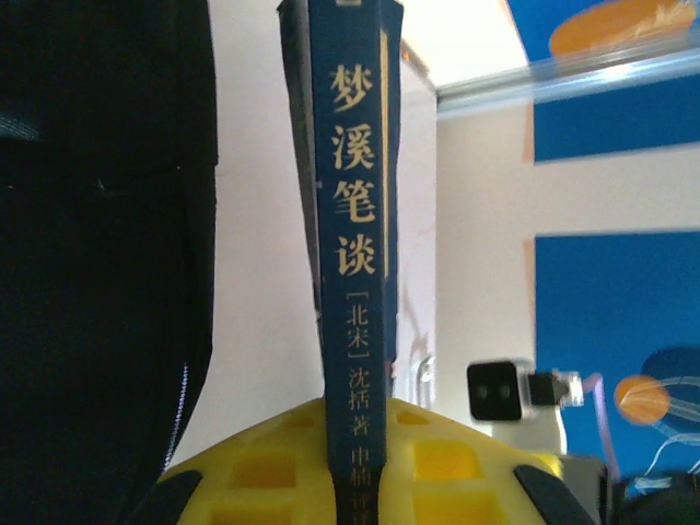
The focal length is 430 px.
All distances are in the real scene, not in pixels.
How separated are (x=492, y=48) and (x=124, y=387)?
1.998 ft

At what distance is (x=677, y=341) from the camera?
0.554 metres

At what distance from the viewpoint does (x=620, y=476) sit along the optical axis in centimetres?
57.6

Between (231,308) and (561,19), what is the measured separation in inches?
20.56

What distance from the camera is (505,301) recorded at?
664mm

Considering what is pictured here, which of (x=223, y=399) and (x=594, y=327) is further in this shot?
(x=594, y=327)

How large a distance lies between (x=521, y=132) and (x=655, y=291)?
0.971ft

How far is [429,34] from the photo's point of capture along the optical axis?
0.552 m

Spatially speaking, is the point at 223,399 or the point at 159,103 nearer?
the point at 159,103

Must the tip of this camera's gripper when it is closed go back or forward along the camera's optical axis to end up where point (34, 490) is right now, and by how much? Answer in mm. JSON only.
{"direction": "forward", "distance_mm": 51}

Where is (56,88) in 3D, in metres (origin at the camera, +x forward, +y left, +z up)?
(0.152, 0.105, 0.062)

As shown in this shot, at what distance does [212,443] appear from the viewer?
27.8 cm

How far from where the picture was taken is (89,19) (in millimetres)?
159

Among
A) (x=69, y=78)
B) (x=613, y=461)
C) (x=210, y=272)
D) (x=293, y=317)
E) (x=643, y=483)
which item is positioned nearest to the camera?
(x=69, y=78)

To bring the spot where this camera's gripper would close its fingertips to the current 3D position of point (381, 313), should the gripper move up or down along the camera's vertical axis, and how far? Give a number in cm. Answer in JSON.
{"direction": "up", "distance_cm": 2.8}

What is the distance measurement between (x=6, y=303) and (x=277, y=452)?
132mm

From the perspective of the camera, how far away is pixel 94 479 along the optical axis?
156mm

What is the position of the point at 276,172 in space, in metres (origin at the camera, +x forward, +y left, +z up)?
(0.336, 0.058, 0.070)

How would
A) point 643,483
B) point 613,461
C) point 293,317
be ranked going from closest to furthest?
point 643,483, point 293,317, point 613,461

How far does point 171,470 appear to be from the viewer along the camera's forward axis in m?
0.065

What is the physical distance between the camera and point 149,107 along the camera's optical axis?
18.0cm

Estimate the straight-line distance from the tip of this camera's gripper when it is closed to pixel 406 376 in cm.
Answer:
46.4

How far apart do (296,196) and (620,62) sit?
0.521 m

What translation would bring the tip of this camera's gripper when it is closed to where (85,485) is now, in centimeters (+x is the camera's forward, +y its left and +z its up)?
(6.0, 9.7, -4.6)

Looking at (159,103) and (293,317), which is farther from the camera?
(293,317)

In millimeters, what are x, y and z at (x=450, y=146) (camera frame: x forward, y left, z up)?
(724, -168, 195)

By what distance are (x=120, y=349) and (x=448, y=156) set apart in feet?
2.107
